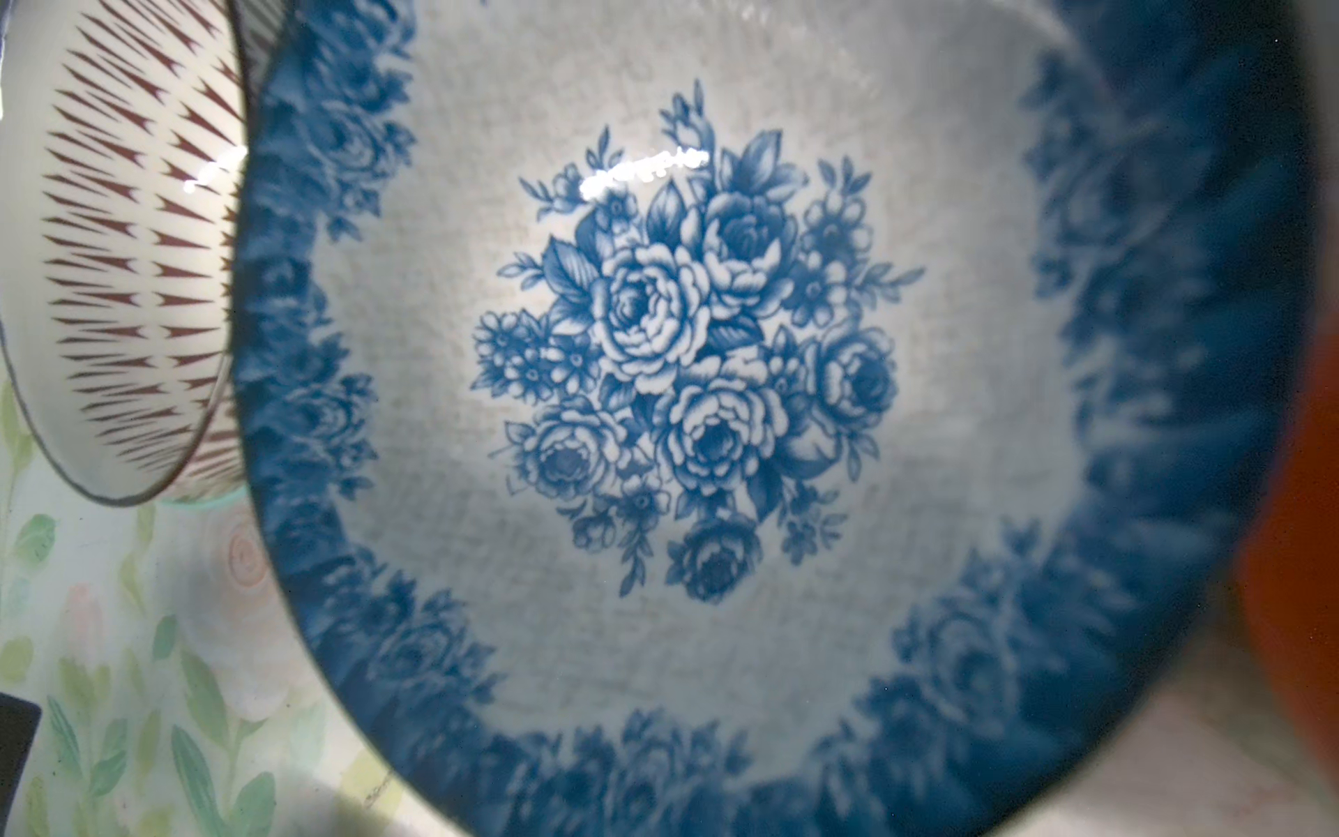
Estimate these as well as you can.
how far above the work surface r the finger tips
Around 0.030m.
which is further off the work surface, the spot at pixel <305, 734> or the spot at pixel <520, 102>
The spot at pixel <520, 102>.
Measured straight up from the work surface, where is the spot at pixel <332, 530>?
Around 0.067m.
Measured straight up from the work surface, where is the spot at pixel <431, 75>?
Around 0.059m.
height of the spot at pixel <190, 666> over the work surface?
Around 0.000m.
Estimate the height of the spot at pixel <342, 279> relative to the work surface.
Around 0.062m.
